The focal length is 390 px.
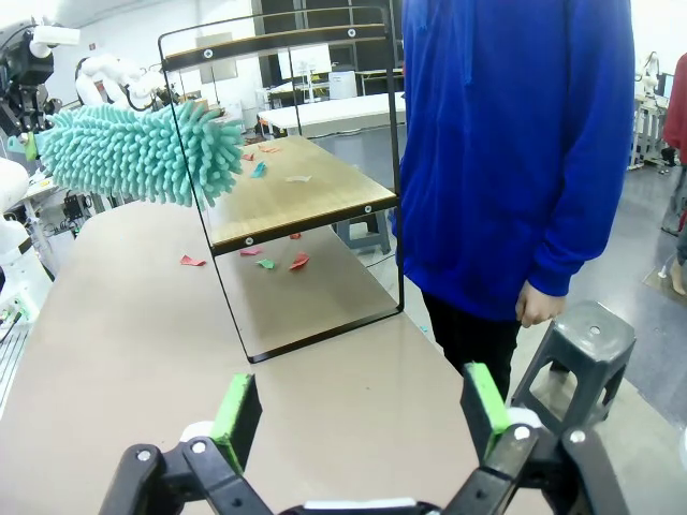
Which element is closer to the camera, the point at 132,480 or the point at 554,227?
the point at 132,480

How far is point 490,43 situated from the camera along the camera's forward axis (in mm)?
394

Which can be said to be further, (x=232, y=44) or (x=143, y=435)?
(x=143, y=435)

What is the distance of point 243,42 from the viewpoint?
0.285 meters

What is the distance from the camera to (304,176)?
1.616 feet

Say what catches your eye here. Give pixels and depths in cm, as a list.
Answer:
- grey stool [585,343]: 92.2 cm
- shelf [269,261]: 64.2 cm

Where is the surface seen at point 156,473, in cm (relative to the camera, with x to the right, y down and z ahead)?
(-5.0, 5.5, 8.4)

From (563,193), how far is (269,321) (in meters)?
0.421

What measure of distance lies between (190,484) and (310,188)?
397 mm

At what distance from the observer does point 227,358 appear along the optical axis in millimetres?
451

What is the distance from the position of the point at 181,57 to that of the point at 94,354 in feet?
1.403

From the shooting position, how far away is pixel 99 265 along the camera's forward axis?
27.70 inches

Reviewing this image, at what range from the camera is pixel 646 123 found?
2.949 metres

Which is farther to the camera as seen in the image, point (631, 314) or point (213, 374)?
point (631, 314)

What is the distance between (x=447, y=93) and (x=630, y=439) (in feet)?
4.061

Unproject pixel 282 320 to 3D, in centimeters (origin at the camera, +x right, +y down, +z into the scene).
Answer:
(-8.2, 7.2, 50.5)

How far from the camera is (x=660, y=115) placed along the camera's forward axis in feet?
9.167

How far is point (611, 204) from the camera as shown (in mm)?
397
